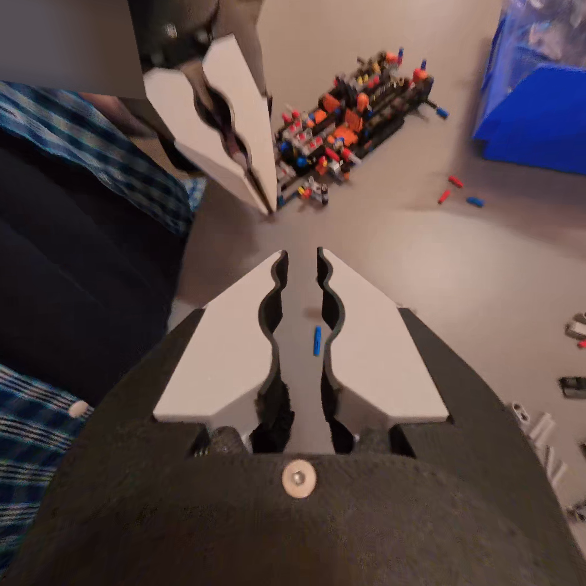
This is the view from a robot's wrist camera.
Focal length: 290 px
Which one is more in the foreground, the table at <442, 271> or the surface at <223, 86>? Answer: The nearer one is the surface at <223, 86>.
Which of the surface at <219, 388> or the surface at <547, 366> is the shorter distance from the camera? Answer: The surface at <219, 388> is nearer the lens.
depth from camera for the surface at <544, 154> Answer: Its depth is about 0.253 metres.
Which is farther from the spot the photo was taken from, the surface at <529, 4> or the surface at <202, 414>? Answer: It would be the surface at <529, 4>.
